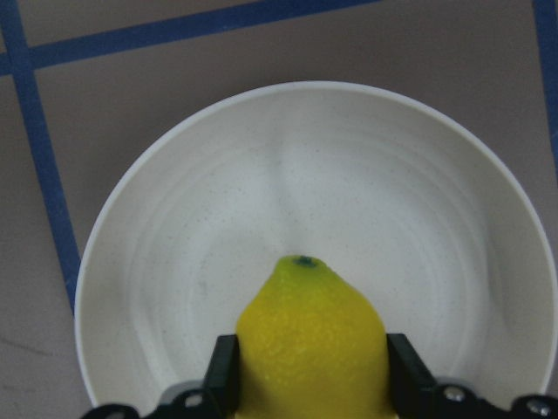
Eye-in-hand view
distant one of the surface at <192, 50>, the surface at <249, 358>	the surface at <192, 50>
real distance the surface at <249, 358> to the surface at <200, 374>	0.065 m
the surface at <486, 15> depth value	0.177 m
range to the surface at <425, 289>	0.186 m
